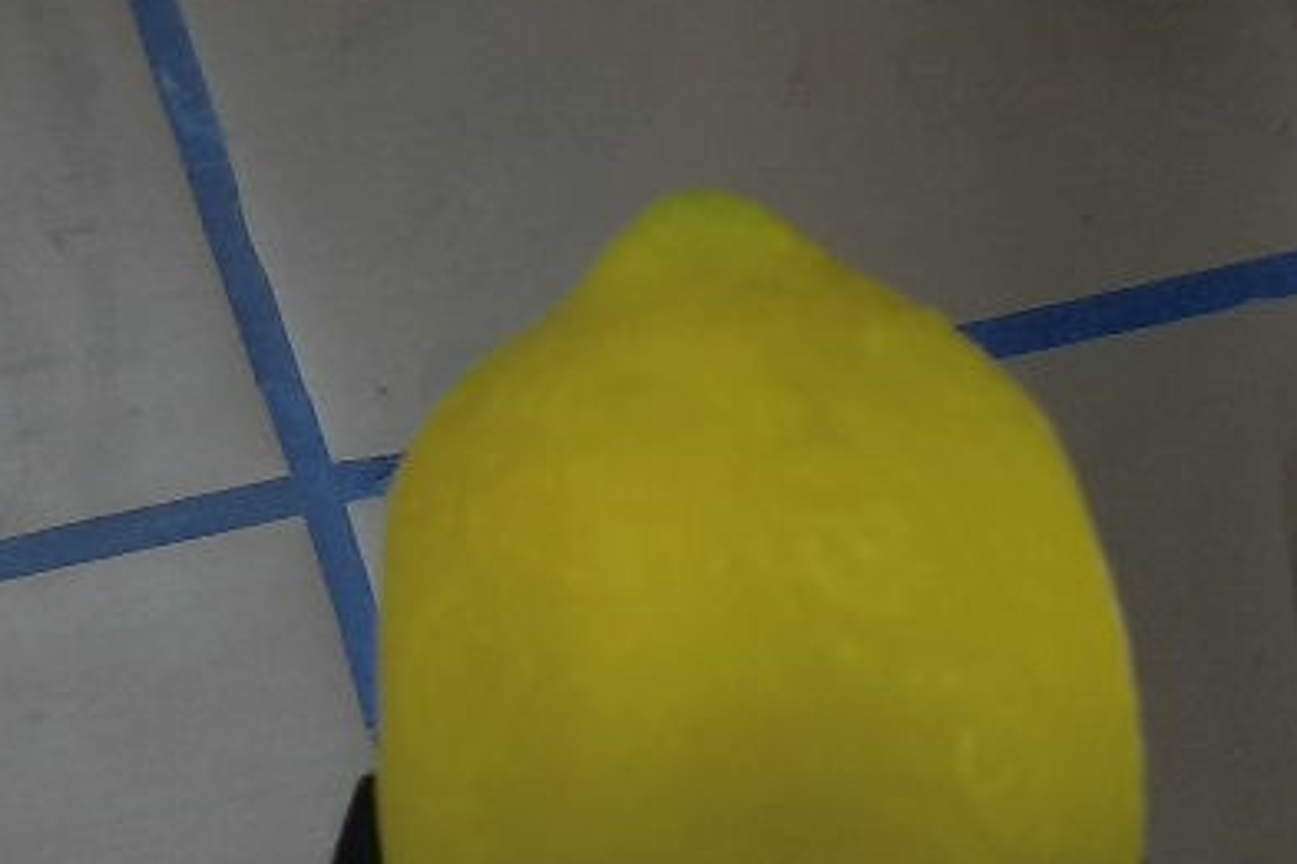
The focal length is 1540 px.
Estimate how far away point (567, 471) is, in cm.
12.0
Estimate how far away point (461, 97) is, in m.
0.319
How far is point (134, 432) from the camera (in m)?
0.340
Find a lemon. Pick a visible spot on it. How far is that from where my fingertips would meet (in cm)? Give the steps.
Where the fingertips would meet: at (718, 849), depth ≈ 16.0 cm
Lemon: at (765, 756), depth ≈ 11.2 cm
Forward = object depth - fingertip depth = 11.2 - 16.0 = -4.8 cm
Right of the fingertips ≈ 0.0 cm
Down from the fingertips ≈ -2.4 cm
Straight-line distance = √(forward² + right² + down²) = √((-4.8)² + 0.0² + (-2.4)²) = 5.4 cm
